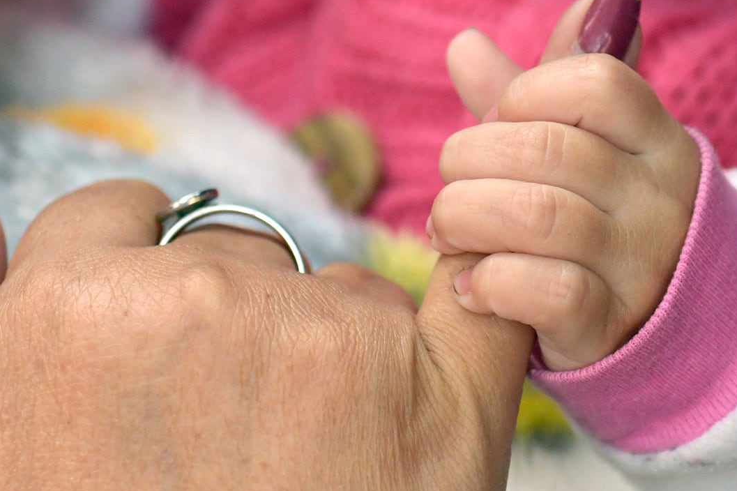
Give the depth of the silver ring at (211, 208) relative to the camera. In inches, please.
Approximately 8.8 in.
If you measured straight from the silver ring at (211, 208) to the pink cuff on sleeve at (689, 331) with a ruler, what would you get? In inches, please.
About 2.7 in apart.
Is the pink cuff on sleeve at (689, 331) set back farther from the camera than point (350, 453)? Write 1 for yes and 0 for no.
1
